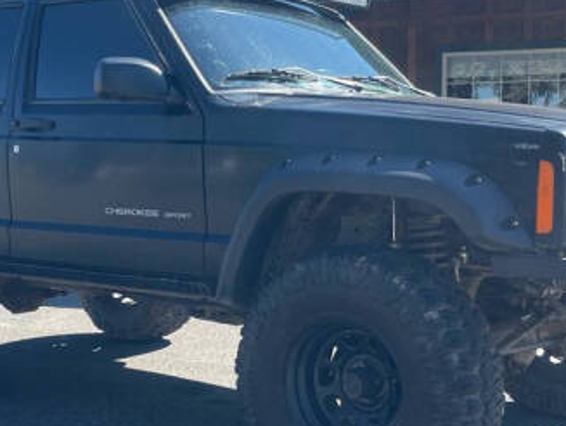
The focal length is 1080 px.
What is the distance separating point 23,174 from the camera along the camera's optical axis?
5.17 m

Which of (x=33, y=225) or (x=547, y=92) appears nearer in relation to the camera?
(x=33, y=225)

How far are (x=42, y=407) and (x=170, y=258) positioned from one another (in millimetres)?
1524

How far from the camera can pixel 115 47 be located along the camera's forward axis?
194 inches

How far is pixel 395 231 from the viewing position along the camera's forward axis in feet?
14.2

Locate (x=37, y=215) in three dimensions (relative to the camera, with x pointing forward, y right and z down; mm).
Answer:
(5149, -1171, 12)

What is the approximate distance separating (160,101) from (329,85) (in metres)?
0.81

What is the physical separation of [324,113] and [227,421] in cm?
198

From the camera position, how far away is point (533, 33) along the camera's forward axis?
12.8m

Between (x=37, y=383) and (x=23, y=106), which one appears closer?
(x=23, y=106)

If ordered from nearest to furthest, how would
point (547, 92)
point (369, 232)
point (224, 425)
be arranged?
point (369, 232) < point (224, 425) < point (547, 92)

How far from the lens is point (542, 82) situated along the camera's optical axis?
12.9 metres

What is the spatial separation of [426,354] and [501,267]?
0.42 metres

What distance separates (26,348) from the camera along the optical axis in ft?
24.1

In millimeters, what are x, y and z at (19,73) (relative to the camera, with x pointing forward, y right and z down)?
(5253, -1282, -679)

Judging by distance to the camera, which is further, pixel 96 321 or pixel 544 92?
pixel 544 92

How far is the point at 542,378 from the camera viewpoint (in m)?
5.53

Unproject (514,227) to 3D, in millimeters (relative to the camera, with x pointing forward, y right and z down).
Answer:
(3772, 805, 50)

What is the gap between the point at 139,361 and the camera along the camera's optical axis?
692 centimetres

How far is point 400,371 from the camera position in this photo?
382 cm

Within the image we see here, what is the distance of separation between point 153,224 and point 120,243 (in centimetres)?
23

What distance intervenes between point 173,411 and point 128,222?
4.28 feet

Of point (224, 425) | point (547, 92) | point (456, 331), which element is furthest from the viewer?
point (547, 92)
